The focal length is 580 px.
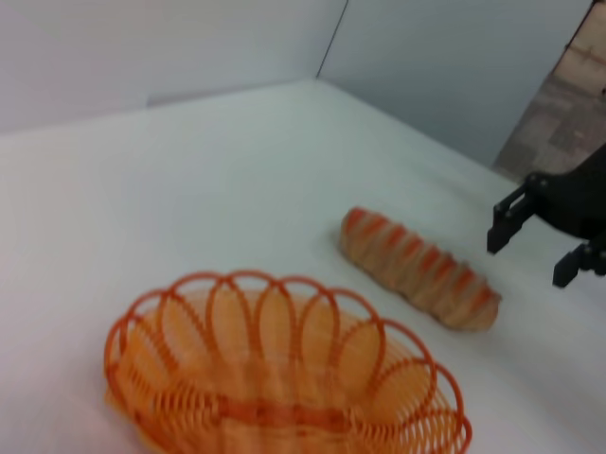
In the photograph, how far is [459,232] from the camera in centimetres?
58.6

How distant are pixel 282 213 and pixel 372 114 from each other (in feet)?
1.280

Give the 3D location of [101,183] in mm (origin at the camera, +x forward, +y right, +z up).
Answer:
(433, -146, 35)

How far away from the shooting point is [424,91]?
0.897 meters

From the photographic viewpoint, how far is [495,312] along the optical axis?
436mm

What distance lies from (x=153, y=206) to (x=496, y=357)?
27.5cm

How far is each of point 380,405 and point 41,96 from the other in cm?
34.2

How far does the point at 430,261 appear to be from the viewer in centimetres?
44.3

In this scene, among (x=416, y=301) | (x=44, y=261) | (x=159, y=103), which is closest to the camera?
(x=44, y=261)

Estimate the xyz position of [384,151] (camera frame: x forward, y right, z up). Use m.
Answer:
(0.714, 0.109, 0.097)

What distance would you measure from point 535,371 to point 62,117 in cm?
42.2

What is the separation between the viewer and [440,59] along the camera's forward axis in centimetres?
87.1

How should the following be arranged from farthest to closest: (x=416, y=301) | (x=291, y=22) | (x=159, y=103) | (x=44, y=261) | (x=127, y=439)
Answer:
(x=291, y=22)
(x=159, y=103)
(x=416, y=301)
(x=44, y=261)
(x=127, y=439)

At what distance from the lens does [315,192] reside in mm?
549

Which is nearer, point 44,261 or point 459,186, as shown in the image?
point 44,261

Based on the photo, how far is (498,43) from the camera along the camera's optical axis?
0.846 meters

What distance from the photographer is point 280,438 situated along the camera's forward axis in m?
0.293

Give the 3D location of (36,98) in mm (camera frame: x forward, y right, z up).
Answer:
(449, -200, 101)

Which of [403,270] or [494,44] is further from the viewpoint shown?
[494,44]

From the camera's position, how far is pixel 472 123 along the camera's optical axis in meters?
0.903

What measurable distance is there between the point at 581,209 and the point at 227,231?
26.0 centimetres

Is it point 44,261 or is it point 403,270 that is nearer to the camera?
point 44,261

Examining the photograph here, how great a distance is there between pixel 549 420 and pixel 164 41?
1.465 ft
